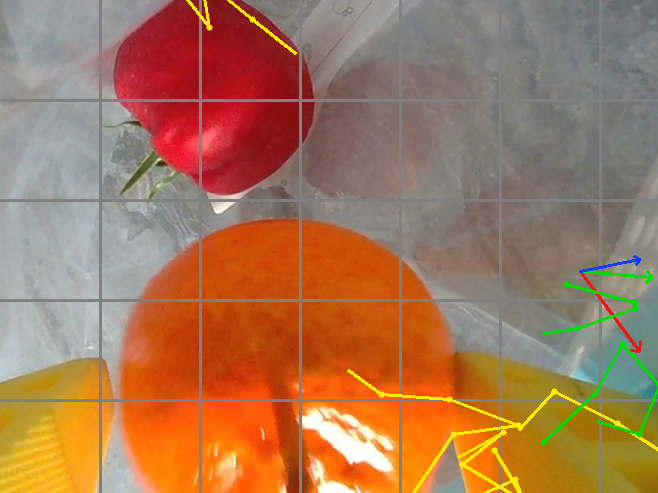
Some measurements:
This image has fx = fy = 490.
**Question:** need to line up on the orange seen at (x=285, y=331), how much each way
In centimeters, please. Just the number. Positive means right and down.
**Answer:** (0.1, -1.7)

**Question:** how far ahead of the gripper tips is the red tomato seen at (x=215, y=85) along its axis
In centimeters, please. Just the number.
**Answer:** 8.9

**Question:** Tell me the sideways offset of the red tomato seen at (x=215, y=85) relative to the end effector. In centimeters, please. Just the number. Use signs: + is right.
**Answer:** -2.0

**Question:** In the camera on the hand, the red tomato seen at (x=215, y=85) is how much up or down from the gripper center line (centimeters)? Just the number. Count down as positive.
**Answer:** -3.6

